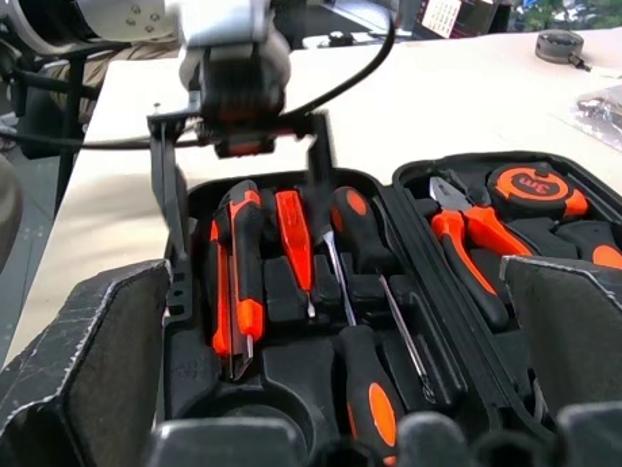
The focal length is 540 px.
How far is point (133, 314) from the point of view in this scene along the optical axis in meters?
0.078

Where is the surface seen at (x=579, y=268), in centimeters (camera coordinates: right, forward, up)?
(4.0, 7.9, -0.5)

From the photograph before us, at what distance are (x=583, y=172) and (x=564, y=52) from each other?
14.37 inches

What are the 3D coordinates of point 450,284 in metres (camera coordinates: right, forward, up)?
(0.074, 0.284, -0.027)

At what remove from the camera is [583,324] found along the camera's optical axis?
7.6 cm

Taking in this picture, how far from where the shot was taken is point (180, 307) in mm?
273

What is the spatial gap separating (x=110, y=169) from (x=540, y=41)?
0.556 m

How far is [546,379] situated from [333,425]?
14.8cm

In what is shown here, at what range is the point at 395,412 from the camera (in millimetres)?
223

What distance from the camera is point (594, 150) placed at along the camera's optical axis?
0.480 meters

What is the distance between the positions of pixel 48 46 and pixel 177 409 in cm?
25.3

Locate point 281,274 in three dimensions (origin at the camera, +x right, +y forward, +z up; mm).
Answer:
(-16, 303, -23)

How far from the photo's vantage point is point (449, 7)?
1.068m

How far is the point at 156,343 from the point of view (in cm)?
9.0

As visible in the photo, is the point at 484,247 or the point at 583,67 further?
the point at 583,67

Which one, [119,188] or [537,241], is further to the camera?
[119,188]

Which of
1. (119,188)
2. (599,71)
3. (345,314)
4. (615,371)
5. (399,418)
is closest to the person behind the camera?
(615,371)

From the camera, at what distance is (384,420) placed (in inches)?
8.52

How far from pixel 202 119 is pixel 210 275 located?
3.45 inches

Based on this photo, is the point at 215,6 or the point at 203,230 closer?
the point at 215,6

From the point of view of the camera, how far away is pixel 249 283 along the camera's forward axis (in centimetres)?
28.2

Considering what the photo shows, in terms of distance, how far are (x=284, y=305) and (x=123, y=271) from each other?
0.660 feet

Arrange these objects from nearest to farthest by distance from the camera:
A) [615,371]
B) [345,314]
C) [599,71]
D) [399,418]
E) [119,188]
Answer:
[615,371]
[399,418]
[345,314]
[119,188]
[599,71]
